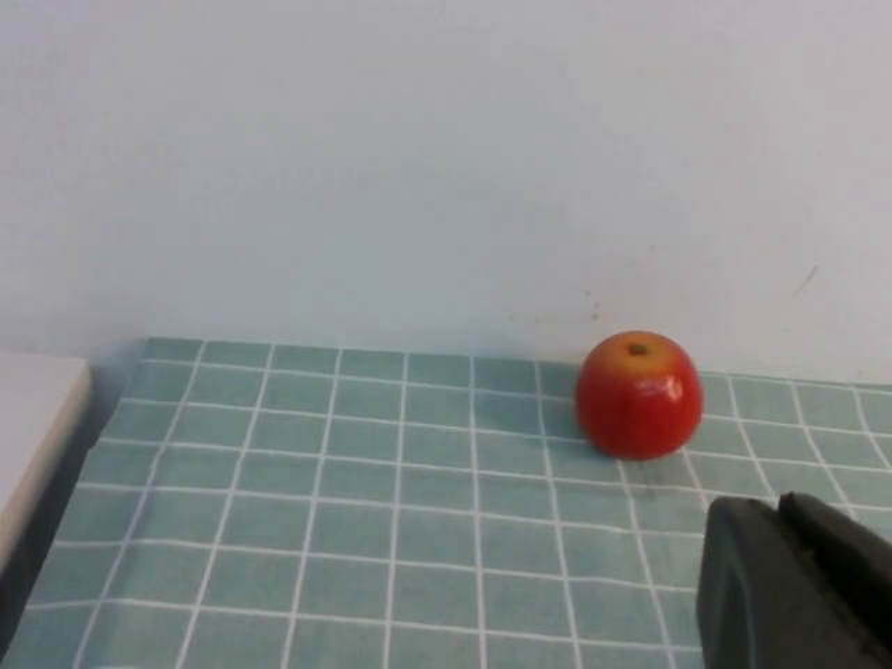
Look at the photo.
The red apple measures 7.6 centimetres across.
